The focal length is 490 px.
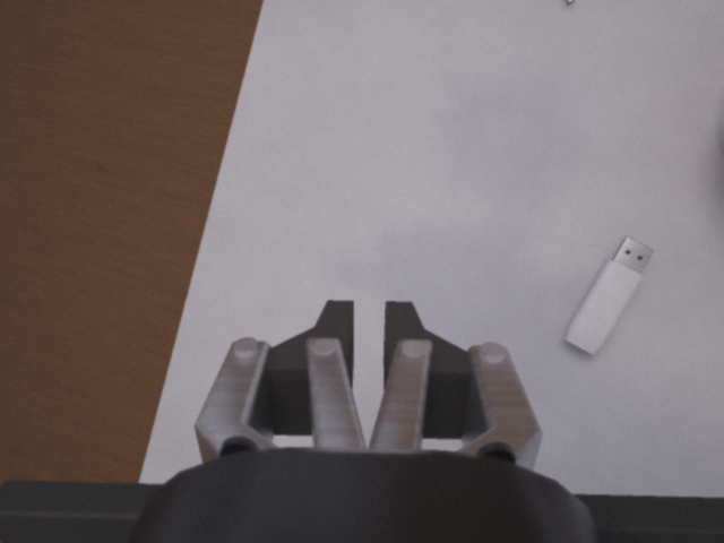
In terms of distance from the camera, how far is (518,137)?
229mm

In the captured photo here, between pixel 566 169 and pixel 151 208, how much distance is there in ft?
3.90

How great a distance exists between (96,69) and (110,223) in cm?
40.6

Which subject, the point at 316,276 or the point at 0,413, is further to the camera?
the point at 0,413

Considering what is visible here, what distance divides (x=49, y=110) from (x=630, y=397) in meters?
1.53

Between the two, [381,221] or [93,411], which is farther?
[93,411]

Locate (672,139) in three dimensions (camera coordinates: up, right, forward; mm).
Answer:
(57, 135, 214)

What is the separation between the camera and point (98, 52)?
1282mm

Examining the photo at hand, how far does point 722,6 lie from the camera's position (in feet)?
0.69

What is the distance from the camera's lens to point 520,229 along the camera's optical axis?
22.8 cm

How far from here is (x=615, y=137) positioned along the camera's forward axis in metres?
0.22

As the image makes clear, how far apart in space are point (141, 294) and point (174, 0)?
2.433 ft

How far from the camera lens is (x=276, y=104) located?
0.845ft

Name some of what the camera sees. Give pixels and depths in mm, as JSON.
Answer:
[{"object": "plug", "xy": [608, 296], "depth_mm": 210}]

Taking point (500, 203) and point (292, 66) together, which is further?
point (292, 66)

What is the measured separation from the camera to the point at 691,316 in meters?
0.21

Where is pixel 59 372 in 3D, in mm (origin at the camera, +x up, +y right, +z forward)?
(-263, -787, 1282)

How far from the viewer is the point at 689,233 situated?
0.21 m
